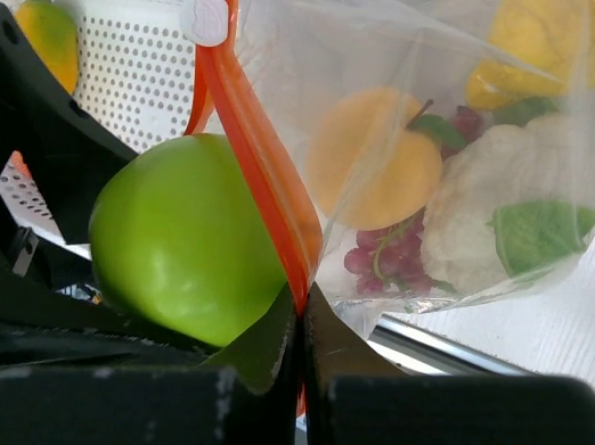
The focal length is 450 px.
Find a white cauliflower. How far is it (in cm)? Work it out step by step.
Location: (532, 163)
Edge pixels: (423, 263), (585, 132)
Size in the image = √((585 - 423)² + (263 - 132)²) = 208 px
Actual size ≈ 13.5 cm
Depth = focal length · actual size / size in the image = 450 · 13.5 / 208 = 29.2 cm
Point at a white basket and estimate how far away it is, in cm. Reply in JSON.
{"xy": [135, 87], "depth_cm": 44.0}
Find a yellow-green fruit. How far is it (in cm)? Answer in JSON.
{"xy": [47, 24], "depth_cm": 43.4}
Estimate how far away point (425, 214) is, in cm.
32.1
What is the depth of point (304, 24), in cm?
34.4
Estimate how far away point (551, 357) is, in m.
0.34
